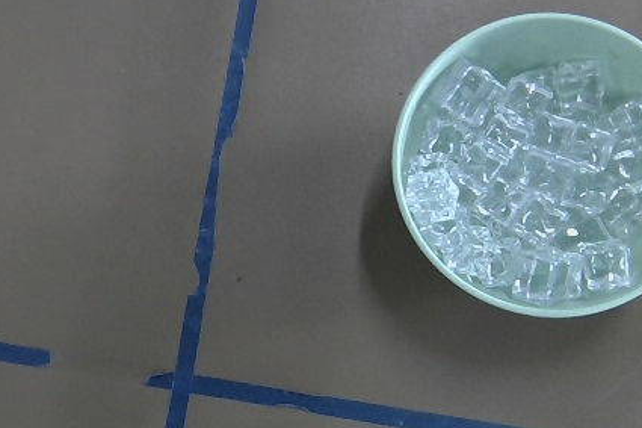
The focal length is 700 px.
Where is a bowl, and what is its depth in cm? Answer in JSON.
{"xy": [408, 139], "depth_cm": 32.7}
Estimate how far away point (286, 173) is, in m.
0.374
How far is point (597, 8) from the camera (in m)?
0.372
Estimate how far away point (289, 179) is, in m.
0.373
